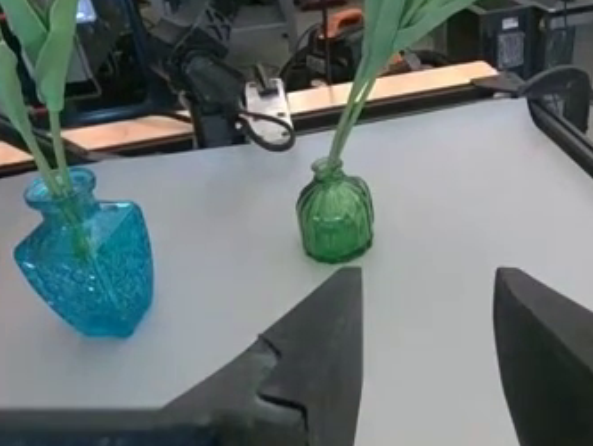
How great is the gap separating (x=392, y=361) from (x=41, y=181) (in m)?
0.273

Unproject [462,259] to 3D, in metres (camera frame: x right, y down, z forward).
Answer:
(0.140, 0.031, 0.471)

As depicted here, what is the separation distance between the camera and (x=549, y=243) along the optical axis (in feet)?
1.529

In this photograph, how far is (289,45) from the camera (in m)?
2.917

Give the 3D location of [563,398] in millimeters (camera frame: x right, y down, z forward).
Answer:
(35, 23, 73)

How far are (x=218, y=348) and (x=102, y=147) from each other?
14.93 inches

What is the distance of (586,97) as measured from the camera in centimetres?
66.5

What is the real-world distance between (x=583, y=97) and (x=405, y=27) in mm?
420

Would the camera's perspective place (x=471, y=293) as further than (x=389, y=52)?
Yes

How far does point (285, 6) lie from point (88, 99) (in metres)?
1.030

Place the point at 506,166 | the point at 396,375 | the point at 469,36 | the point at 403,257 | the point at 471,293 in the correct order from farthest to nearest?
the point at 469,36
the point at 506,166
the point at 403,257
the point at 471,293
the point at 396,375

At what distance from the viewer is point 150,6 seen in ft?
8.709

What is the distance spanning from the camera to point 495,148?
0.603 metres

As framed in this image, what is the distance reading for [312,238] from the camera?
0.491 m

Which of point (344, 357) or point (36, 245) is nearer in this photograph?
point (344, 357)

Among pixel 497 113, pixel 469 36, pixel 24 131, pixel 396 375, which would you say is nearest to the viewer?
pixel 24 131

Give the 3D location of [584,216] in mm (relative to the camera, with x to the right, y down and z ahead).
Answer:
(259, -5, 485)

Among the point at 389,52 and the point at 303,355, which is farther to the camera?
the point at 389,52

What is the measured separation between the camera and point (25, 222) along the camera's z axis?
621 millimetres

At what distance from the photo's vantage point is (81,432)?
0.037m

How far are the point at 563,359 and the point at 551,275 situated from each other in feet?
1.321

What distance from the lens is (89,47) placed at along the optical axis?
8.634 feet

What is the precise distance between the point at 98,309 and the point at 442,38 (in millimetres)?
2242
